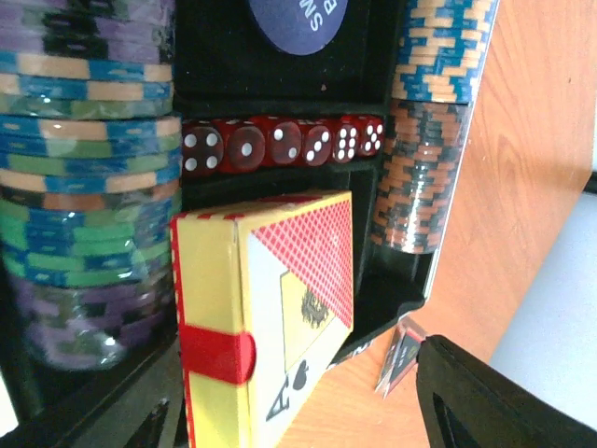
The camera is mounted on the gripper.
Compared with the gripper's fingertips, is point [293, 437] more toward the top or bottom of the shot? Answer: Point [293, 437] is closer to the bottom edge than the gripper's fingertips.
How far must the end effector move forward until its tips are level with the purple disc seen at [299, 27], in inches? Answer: Still 3.1 in.
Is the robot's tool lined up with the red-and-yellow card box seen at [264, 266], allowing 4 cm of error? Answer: yes
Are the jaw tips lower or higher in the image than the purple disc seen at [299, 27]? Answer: The jaw tips are lower in the image.
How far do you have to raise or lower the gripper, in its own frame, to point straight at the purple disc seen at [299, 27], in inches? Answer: It's 3.2 in up.
